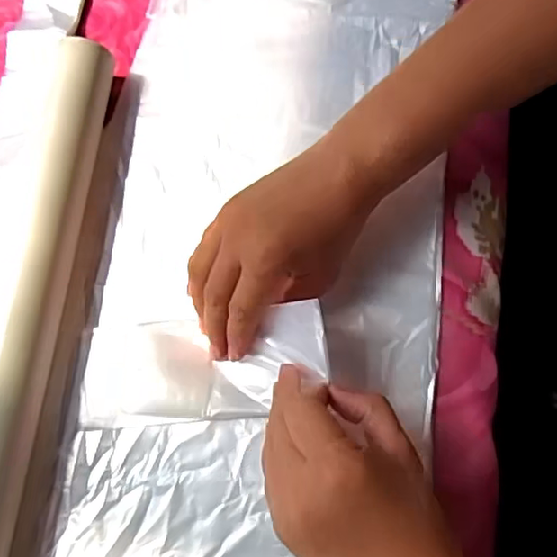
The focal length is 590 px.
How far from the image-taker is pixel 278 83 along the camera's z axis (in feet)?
1.347

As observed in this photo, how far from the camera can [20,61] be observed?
417mm

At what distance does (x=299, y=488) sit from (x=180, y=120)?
0.257 m

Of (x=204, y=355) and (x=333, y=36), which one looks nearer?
(x=204, y=355)

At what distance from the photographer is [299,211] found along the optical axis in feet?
1.036

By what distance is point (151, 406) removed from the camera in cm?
35.2

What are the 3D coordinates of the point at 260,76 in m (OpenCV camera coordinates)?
(-0.013, -0.141, 0.413)

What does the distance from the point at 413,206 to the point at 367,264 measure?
0.049m

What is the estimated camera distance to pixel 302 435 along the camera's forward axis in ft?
0.898

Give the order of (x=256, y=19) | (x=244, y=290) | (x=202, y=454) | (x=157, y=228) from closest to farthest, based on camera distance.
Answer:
(x=244, y=290), (x=202, y=454), (x=157, y=228), (x=256, y=19)

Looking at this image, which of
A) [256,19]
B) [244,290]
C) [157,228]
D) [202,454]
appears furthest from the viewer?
[256,19]

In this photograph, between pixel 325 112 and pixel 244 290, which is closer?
pixel 244 290

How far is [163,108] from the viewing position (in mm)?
407

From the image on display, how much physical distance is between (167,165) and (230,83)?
76 mm

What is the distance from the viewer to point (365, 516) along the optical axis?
0.833ft

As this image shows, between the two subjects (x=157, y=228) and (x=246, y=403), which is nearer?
(x=246, y=403)

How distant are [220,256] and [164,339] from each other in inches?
2.92

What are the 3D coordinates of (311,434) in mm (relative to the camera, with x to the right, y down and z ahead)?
(15, 71, 271)

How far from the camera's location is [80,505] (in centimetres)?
34.4

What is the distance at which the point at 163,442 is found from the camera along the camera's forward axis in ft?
1.154

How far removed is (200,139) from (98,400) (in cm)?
18.1

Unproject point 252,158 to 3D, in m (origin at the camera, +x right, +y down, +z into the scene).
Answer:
(-0.017, -0.080, 0.397)

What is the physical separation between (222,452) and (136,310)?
101mm
